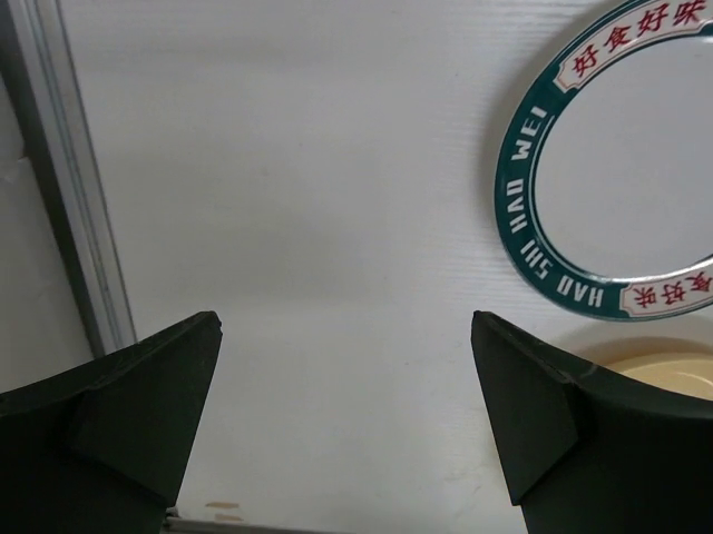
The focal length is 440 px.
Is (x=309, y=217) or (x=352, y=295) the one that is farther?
(x=352, y=295)

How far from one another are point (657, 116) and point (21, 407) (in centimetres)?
28.2

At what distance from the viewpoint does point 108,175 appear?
0.859 feet

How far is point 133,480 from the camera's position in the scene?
0.10 meters

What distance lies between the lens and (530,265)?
0.849 feet

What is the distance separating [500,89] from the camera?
225mm

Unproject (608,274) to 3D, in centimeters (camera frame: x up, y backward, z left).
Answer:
(-0.1, -26.8, -15.5)

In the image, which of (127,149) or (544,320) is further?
(544,320)

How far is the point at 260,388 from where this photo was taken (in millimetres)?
334

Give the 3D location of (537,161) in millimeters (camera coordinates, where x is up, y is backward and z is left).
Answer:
(61, -237, -97)

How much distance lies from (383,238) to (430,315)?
6.4 cm

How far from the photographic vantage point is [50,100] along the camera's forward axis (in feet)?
0.83

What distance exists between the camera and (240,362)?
1.060 feet

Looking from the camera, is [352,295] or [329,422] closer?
[352,295]

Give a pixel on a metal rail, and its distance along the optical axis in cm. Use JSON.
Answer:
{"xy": [67, 189], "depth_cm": 28.9}

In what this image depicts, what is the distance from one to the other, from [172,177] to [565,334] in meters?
0.27

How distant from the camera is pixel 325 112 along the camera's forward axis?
0.24 m

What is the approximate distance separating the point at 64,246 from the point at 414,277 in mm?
276

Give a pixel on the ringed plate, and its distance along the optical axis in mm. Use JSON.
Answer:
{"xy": [624, 167], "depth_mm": 238}
